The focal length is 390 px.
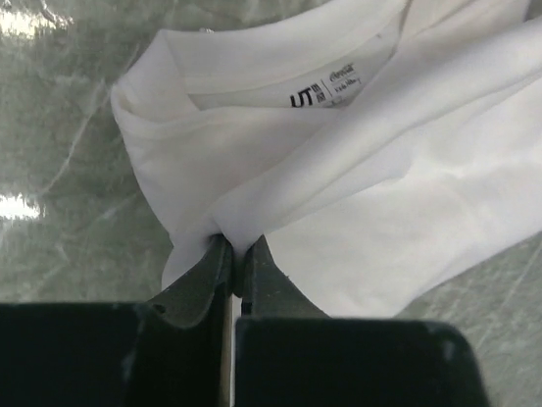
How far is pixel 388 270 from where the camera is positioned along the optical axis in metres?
0.263

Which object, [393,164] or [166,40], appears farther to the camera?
[393,164]

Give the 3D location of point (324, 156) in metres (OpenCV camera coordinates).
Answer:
(0.021, -0.018, 0.147)

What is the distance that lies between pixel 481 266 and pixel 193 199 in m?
0.283

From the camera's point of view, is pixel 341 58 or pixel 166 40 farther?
pixel 341 58

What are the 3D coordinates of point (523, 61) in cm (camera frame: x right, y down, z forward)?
(12.4, -7.0, 18.7)

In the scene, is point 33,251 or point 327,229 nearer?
point 33,251

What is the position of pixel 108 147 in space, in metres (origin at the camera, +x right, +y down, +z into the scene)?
(-0.079, -0.027, 0.183)

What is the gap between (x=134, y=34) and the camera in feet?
0.563

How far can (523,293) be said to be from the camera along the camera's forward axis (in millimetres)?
403

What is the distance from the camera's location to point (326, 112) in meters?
0.218

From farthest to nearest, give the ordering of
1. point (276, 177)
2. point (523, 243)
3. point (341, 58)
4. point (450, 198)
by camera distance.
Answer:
point (523, 243) > point (450, 198) > point (341, 58) > point (276, 177)

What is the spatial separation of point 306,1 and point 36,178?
6.38 inches

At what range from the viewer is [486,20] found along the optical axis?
0.787 feet

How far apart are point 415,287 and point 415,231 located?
4.8 cm

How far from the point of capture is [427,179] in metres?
0.252

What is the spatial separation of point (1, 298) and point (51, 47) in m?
0.123

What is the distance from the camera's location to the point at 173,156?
19.3 cm

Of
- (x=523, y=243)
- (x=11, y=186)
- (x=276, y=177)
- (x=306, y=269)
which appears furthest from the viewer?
(x=523, y=243)

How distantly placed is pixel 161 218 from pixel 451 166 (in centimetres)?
18.7

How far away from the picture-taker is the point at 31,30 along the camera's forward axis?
155mm

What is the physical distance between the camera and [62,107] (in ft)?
0.555

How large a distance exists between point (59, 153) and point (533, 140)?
0.300 meters
